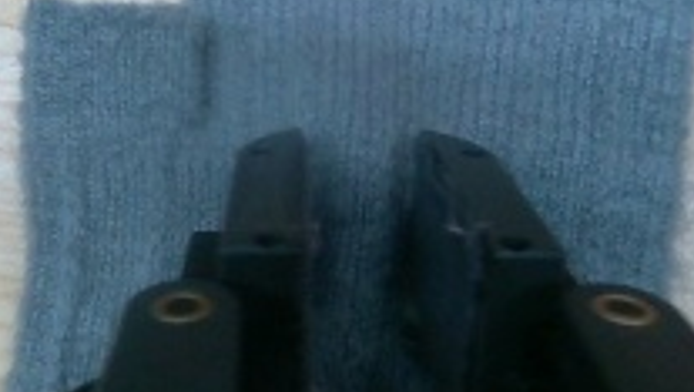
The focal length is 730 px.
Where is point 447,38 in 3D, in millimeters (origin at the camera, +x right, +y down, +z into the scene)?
(15, -24, 110)

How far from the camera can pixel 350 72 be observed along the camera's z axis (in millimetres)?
110

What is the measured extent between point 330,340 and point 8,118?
7.4cm

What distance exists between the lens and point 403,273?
0.323ft

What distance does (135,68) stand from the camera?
0.109m

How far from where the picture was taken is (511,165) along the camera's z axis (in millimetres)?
105

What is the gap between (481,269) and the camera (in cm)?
7.6

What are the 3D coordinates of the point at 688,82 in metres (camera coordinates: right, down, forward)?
(0.048, -0.016, 0.106)

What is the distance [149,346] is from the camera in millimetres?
63

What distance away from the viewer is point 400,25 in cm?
11.3

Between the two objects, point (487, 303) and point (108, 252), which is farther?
point (108, 252)

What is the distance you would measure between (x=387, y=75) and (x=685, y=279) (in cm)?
5.6

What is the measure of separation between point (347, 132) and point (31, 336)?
0.054m

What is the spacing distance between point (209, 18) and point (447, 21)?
0.038m

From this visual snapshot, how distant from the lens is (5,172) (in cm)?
12.3

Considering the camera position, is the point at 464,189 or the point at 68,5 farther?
the point at 68,5

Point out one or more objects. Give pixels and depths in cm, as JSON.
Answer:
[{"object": "grey palm", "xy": [434, 78], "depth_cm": 10.9}]
